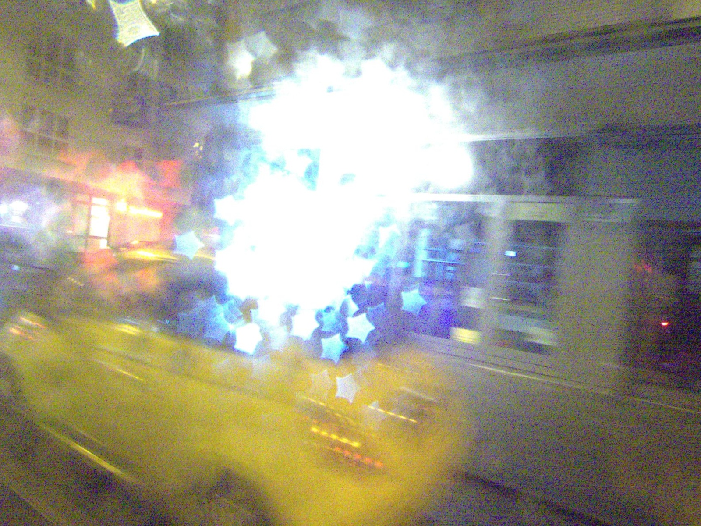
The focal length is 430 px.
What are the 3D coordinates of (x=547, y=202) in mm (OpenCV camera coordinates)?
(2787, -817, 6101)

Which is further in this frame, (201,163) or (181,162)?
(201,163)

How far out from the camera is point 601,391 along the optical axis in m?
5.63

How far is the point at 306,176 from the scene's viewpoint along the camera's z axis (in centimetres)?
833

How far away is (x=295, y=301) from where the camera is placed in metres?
2.06

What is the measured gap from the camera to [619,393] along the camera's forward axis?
5.52 m

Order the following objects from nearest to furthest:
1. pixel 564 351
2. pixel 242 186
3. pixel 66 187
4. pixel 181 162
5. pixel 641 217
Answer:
pixel 641 217 < pixel 564 351 < pixel 242 186 < pixel 66 187 < pixel 181 162

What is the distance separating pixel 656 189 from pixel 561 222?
3.79ft

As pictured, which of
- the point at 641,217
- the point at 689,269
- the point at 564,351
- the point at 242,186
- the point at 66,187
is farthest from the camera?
the point at 66,187

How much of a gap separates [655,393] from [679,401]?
0.26 meters

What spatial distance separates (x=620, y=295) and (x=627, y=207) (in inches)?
43.9

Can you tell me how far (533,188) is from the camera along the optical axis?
6.16 m

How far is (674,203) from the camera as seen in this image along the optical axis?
5.35 metres

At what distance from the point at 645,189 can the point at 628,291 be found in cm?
127

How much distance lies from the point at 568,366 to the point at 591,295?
0.99 m

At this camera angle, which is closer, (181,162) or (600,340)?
(600,340)

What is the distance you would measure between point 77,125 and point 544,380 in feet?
68.3

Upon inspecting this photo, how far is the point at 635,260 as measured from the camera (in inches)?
217

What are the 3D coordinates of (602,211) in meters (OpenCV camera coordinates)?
(3.38, -0.66, 5.75)

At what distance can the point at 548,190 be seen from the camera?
607 cm

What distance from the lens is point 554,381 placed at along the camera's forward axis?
233 inches

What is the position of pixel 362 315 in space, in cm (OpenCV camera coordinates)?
(7, 27, 232)

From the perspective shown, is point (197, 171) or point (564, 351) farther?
point (197, 171)
